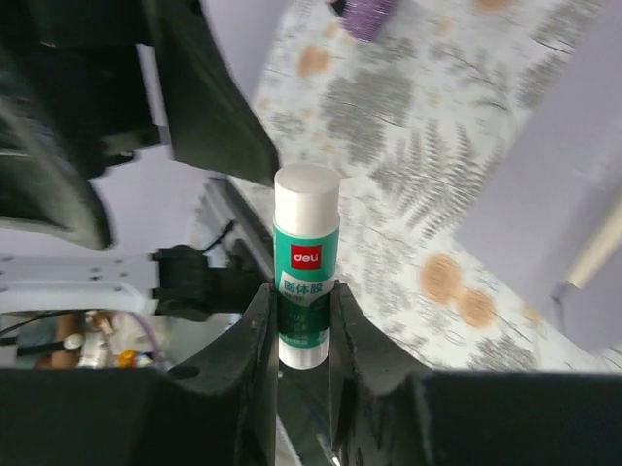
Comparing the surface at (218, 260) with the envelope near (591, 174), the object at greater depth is the surface at (218, 260).
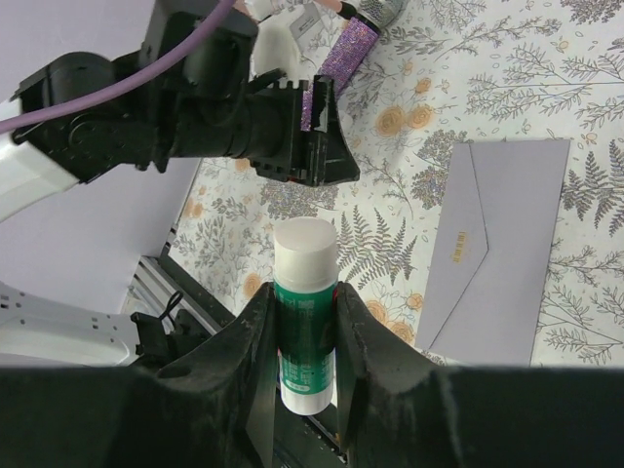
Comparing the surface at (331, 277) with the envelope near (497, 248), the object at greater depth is the envelope near (497, 248).
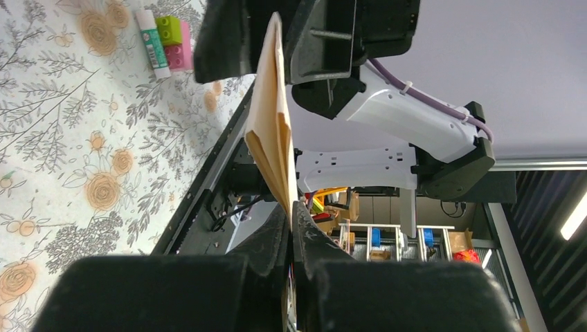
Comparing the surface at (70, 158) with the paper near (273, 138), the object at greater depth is the surface at (70, 158).
